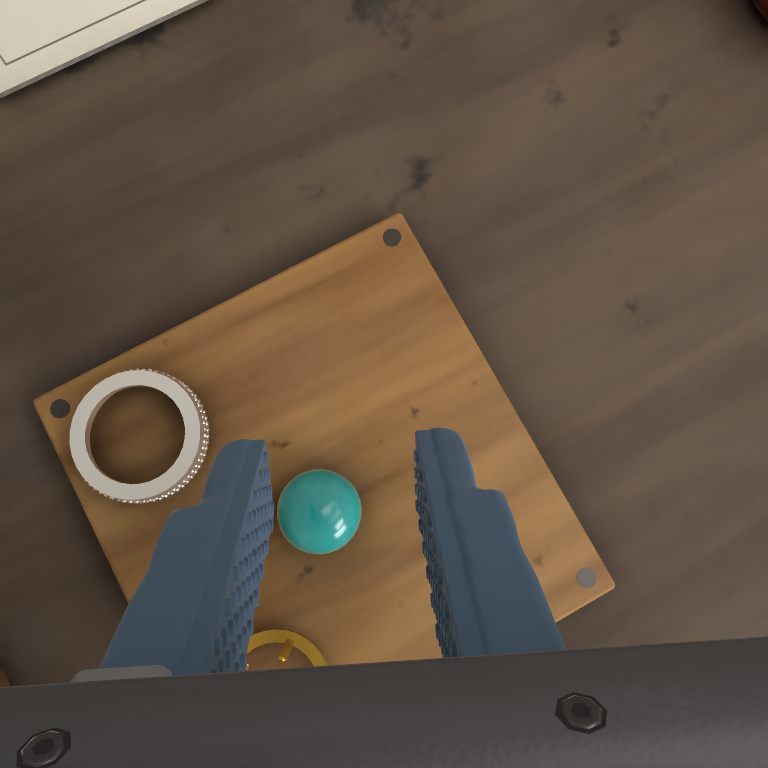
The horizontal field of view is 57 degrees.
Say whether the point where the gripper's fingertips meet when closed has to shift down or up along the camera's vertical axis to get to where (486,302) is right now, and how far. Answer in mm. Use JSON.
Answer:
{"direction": "up", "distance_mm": 48}

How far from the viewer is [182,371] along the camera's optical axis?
0.22m

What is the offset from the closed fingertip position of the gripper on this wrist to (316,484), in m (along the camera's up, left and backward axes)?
(-0.008, 0.009, -0.033)

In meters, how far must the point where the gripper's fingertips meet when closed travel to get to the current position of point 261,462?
0.02

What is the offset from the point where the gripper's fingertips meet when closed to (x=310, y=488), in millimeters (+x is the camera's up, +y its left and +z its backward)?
(-9, 11, -33)

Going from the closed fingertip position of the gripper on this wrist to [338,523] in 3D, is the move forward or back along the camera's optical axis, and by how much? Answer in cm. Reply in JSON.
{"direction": "forward", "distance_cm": 3.1}

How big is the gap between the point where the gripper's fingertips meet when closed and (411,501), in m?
0.06

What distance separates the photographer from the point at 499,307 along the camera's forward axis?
235 millimetres

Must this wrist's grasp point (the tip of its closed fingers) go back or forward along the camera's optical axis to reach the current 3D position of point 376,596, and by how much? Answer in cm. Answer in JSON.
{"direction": "forward", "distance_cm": 4.5}

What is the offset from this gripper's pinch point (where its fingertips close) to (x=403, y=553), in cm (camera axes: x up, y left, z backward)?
(-3.0, -1.5, -4.8)

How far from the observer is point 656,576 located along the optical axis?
222mm

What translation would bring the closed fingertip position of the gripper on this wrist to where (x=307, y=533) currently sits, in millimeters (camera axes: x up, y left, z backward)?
(-21, 12, -31)

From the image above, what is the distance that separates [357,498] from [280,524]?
2.3 cm

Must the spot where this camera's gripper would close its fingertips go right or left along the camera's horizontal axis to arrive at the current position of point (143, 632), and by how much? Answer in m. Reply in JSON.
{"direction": "left", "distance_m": 0.024}

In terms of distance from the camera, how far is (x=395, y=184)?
0.791 feet

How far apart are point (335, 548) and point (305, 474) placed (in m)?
0.02

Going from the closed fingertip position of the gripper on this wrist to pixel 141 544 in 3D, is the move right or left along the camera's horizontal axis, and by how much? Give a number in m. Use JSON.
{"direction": "left", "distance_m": 0.063}

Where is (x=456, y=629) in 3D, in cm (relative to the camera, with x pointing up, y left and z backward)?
(-3.4, -1.0, -9.7)

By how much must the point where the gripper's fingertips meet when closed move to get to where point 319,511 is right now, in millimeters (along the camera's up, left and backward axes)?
(-15, 8, -30)

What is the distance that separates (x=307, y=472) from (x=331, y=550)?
0.02m
